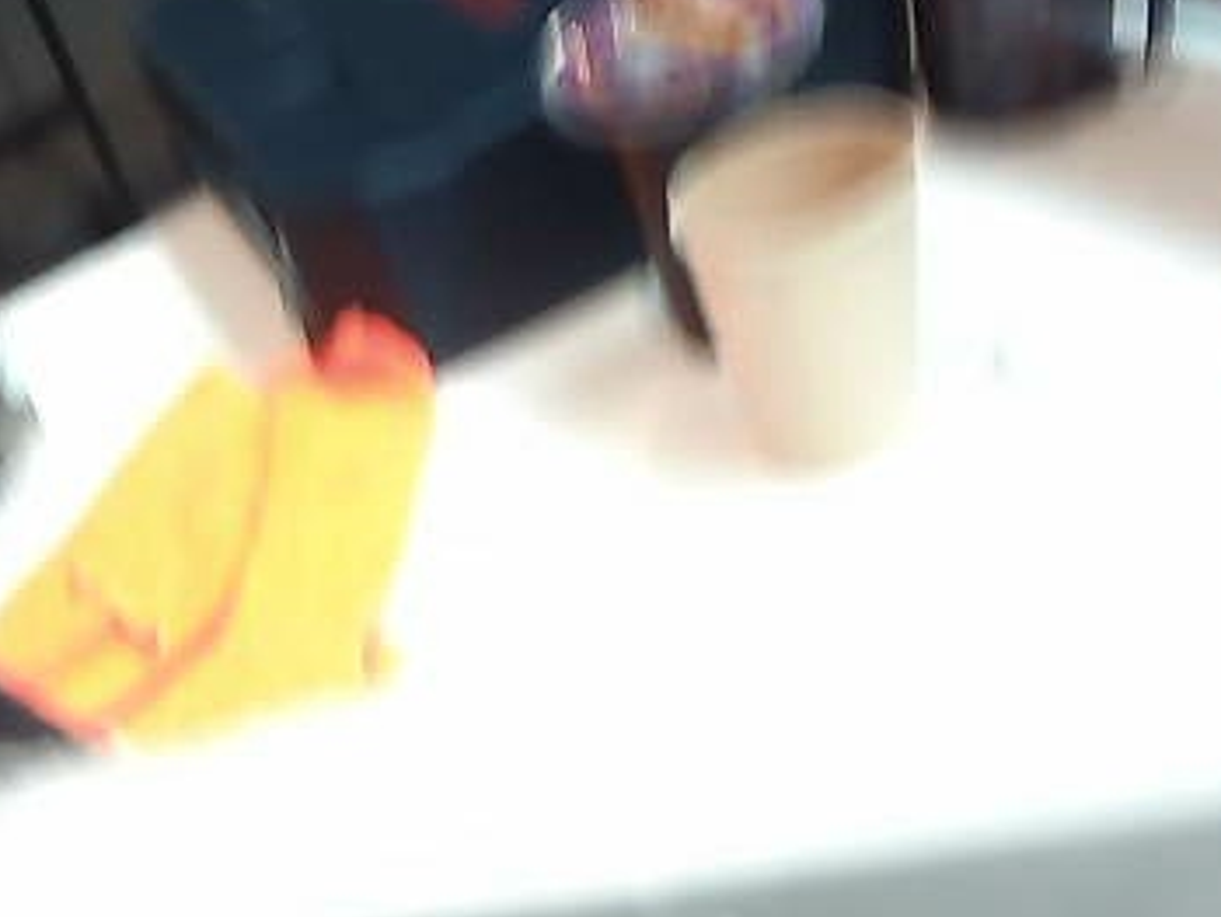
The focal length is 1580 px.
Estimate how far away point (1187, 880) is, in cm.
11.7
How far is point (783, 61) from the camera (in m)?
0.51
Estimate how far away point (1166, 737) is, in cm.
9.9
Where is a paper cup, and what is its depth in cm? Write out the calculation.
Pixel: (835, 148)
Opposite edges: (790, 461), (796, 102)
Size in pixels = sqrt((796 - 790)^2 + (461 - 102)^2) = 359 px
Physical size: about 11.5 cm
Depth = focal length * physical size / size in pixels = 1580 * 11.5 / 359 = 50.6 cm
